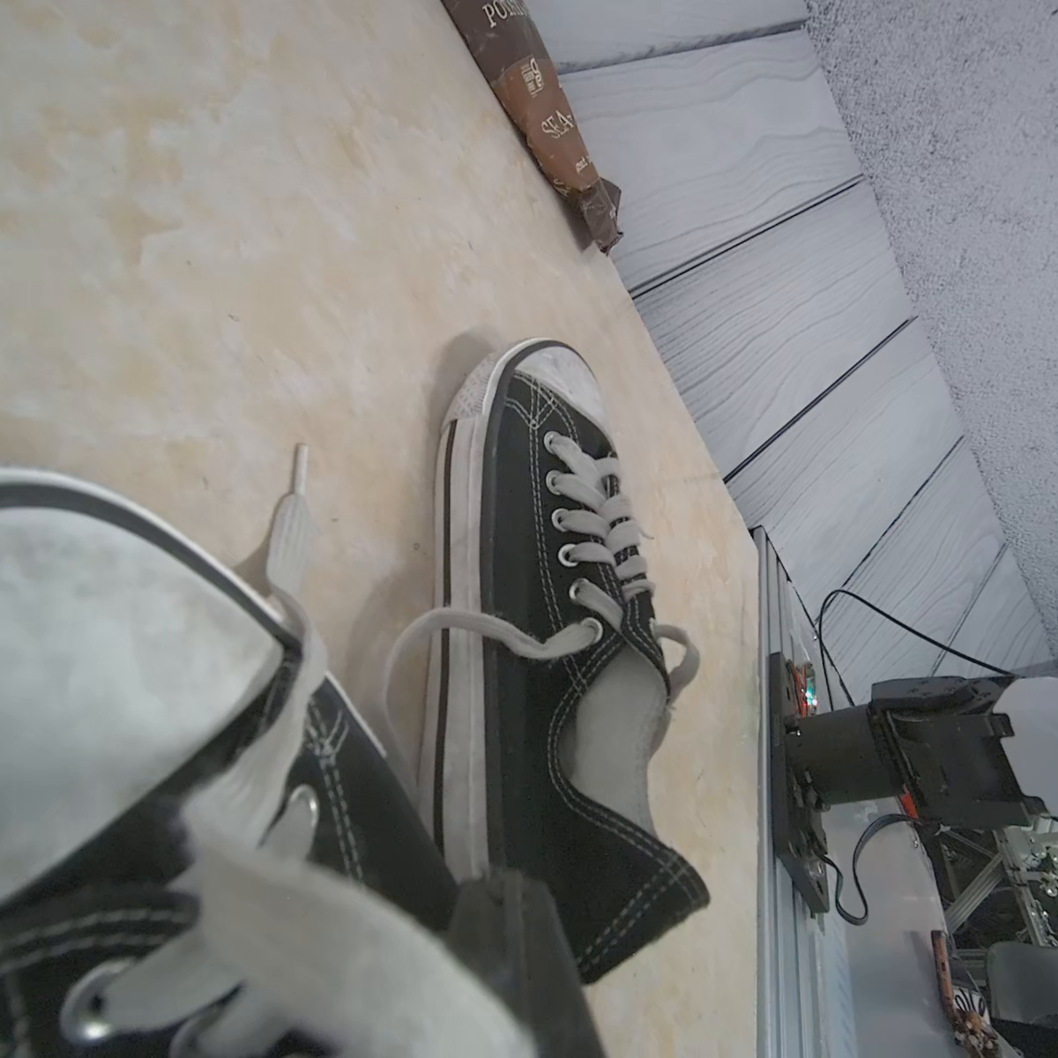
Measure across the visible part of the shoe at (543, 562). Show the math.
Physical size ≈ 21.2 cm
Endpoints: (524, 342), (579, 968)
Size in the image = √((579 - 524)² + (968 - 342)²) = 628 px
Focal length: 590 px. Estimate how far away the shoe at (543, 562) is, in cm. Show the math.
Distance from the camera = focal length × physical size / size in the image = 590 × 21.2 / 628 = 19.9 cm
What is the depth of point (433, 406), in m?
0.245
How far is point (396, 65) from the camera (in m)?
0.326
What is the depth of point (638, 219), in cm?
59.4
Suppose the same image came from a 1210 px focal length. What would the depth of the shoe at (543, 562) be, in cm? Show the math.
Distance from the camera = focal length × physical size / size in the image = 1210 × 21.2 / 628 = 40.8 cm
